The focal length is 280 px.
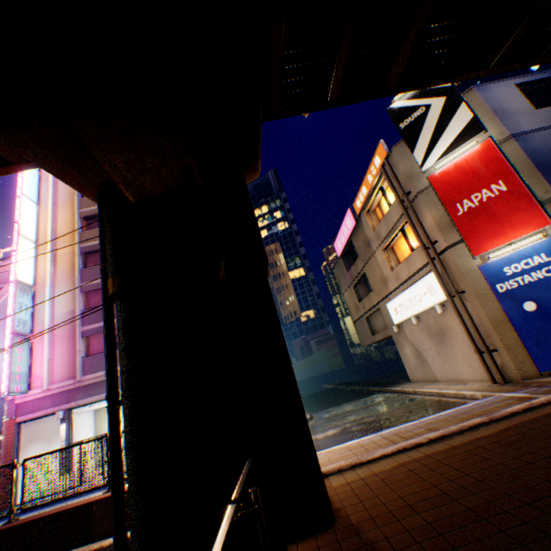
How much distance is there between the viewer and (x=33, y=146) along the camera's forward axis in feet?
15.6

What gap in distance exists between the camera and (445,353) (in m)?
14.3

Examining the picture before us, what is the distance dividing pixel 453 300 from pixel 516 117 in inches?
313

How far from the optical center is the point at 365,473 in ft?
18.5

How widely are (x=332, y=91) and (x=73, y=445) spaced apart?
1189 cm

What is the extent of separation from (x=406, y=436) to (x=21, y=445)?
21070 mm

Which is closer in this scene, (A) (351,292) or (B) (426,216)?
(B) (426,216)

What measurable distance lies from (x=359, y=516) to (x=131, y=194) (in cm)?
674

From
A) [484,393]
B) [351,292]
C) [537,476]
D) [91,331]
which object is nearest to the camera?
[537,476]

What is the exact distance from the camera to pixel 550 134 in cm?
1105

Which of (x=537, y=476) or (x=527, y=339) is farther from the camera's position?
(x=527, y=339)

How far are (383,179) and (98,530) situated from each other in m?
18.1

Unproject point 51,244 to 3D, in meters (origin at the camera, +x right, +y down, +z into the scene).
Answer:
(-16.38, -2.30, 20.12)

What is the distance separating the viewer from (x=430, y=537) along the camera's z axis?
329 centimetres

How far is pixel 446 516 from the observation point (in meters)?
3.58

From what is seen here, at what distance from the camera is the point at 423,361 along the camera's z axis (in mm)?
16562

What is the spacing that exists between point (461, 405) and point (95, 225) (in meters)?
25.9

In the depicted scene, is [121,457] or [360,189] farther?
[360,189]

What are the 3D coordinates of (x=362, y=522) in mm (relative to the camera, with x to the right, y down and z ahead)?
(1256, 3580, 3998)

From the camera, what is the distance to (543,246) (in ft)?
33.0

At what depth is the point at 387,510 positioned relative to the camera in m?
4.09

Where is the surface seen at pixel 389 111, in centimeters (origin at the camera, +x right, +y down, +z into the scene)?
(601, -864, 1451)

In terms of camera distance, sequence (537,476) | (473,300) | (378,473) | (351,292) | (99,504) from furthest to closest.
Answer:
(351,292), (473,300), (99,504), (378,473), (537,476)
